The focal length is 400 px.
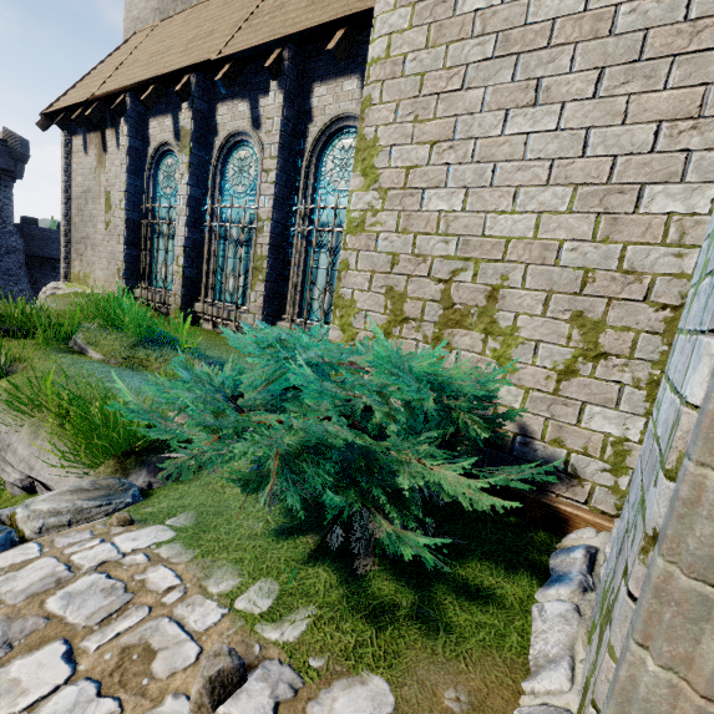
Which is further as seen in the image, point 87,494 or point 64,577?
point 87,494

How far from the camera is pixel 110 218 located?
41.9 ft

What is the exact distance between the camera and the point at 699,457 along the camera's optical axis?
682mm

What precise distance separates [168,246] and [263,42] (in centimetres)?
564

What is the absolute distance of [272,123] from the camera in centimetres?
803

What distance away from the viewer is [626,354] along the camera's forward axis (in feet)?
9.23

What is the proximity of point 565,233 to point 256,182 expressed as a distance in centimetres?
781

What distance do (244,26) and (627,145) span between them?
31.6ft

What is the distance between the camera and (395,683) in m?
1.61

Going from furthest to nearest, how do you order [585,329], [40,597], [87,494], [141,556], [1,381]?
[1,381] > [87,494] > [585,329] > [141,556] > [40,597]

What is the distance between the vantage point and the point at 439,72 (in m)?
3.46

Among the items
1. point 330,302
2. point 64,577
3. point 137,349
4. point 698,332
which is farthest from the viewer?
point 330,302

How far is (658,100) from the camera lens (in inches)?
105

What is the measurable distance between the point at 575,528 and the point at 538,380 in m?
1.12

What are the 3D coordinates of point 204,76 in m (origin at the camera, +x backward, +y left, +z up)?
(-9.51, 3.58, 6.56)

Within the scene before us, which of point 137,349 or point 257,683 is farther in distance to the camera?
point 137,349

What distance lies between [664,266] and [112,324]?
7628 millimetres

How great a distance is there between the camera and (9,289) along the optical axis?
32768mm

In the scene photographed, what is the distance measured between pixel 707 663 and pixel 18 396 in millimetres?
5536

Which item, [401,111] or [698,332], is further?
[401,111]

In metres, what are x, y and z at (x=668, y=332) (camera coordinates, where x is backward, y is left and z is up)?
(-2.68, -2.06, 0.16)

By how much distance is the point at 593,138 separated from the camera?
113 inches

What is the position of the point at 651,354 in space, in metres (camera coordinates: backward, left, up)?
(-2.74, -1.99, 0.01)
